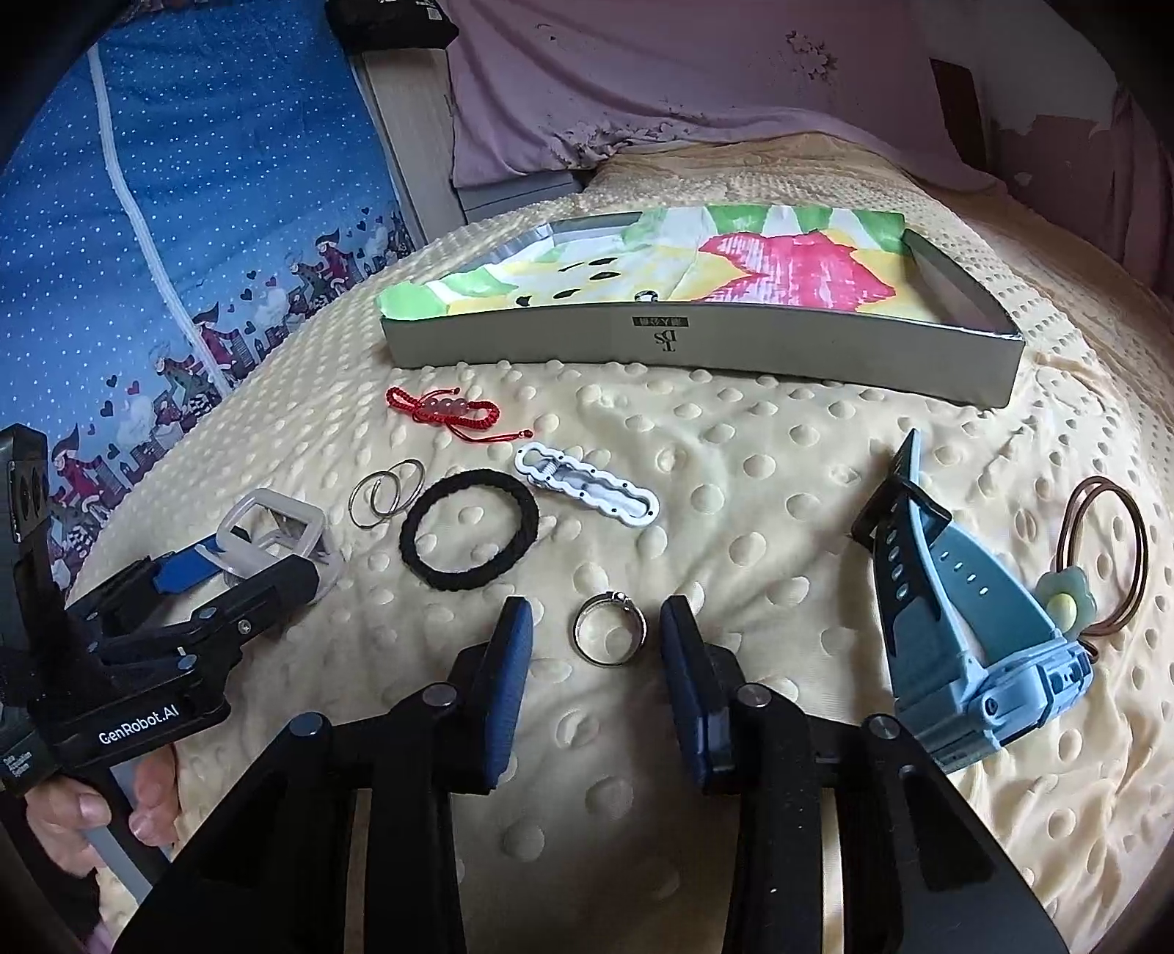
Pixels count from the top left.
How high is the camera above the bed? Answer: The camera is 100 mm above the bed.
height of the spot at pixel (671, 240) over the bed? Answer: Relative to the bed, the height of the spot at pixel (671, 240) is 0 mm.
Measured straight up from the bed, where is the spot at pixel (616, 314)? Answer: The spot at pixel (616, 314) is 26 mm above the bed.
